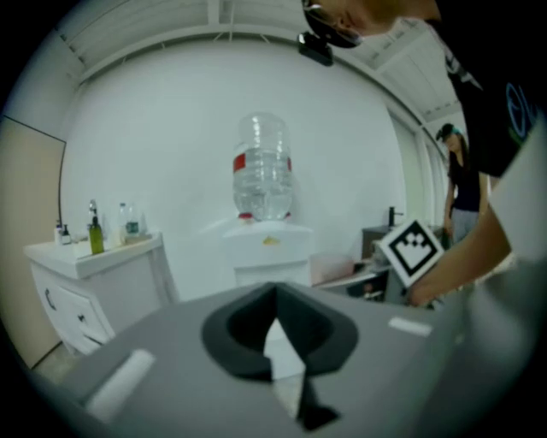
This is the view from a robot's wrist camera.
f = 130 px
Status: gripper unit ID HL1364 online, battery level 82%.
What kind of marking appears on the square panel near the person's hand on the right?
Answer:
The panel bears a black-and-white blocky pattern resembling a fiducial marker.
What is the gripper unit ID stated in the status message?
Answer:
HL1364
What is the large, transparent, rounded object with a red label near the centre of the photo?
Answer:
It is a large plastic water bottle.
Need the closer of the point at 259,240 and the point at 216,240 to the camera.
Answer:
the point at 259,240
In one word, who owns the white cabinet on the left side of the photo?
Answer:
Unknown
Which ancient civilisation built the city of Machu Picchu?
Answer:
Machu Picchu was built by the Inca civilisation.
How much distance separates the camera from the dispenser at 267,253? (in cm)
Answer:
38.1 centimetres
